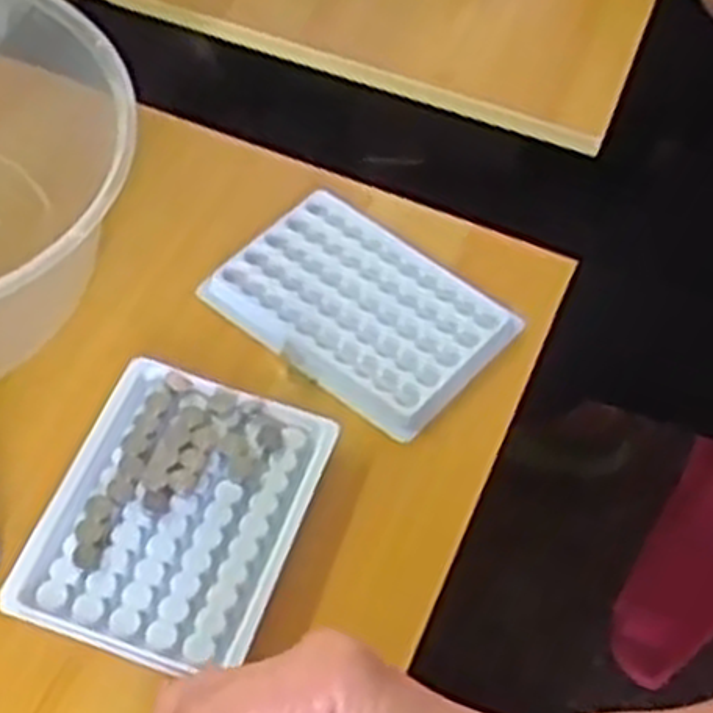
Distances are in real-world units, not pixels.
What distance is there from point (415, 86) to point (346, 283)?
0.170 meters

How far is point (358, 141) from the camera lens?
2.788 feet

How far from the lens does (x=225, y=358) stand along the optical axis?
0.550m

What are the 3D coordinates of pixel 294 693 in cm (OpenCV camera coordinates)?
(-1.8, 10.0, 33.6)

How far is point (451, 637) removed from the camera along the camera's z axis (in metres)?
1.036

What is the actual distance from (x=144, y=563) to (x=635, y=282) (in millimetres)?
525

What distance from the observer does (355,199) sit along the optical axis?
0.610 meters

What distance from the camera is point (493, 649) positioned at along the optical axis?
1041 millimetres

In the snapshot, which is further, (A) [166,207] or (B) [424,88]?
(B) [424,88]

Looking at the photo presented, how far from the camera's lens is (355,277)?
57.0cm

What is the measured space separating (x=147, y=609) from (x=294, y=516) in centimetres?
7.4

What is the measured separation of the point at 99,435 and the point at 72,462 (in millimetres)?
20

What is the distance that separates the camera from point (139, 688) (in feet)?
1.390

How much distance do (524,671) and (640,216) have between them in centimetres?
43.2

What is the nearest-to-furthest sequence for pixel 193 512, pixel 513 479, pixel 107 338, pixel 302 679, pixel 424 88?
pixel 302 679 < pixel 193 512 < pixel 107 338 < pixel 424 88 < pixel 513 479

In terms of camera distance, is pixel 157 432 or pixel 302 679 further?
pixel 157 432

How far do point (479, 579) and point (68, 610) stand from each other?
69.0cm

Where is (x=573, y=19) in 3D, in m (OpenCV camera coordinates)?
(0.130, -0.202, 0.730)

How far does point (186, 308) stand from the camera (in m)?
0.557

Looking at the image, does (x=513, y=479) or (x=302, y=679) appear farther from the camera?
(x=513, y=479)

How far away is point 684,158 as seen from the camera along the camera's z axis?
0.806 meters

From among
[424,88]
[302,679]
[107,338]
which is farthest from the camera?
[424,88]

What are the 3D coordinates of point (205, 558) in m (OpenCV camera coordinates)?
(-0.061, 0.082, 0.462)
